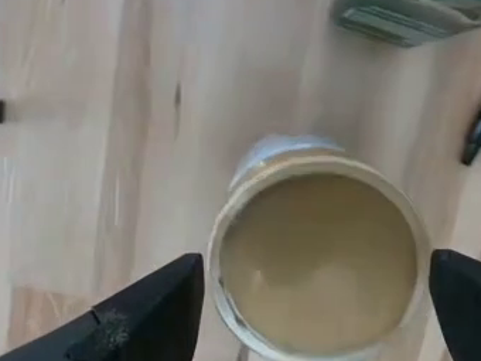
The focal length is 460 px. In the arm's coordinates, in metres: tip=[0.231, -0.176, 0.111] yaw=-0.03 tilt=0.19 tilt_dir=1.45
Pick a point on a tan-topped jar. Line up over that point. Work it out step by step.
Tan-topped jar: at (317, 265)
Spot straight below the gripper: (305, 250)
Offset right in the picture ≈ 0.004 m
Offset up in the picture ≈ -0.005 m
Picture right, in the arm's axes = (cos(yaw), sin(yaw)) = (cos(-0.03), sin(-0.03)) = (1.000, -0.030)
Picture up, in the arm's axes = (-sin(yaw), cos(yaw)) = (0.030, 1.000)
Move = offset right * picture right + offset up * picture up = 0.004 * (1.000, -0.030) + (-0.005) * (0.030, 1.000) = (0.004, -0.005) m
Target = tip + move = (0.231, -0.176) + (0.004, -0.005) = (0.235, -0.181) m
Distance to move = sqrt(0.004^2 + (-0.005)^2) = 0.006 m
Already lined up (within 0.02 m)? 0.006 < 0.02, so yes
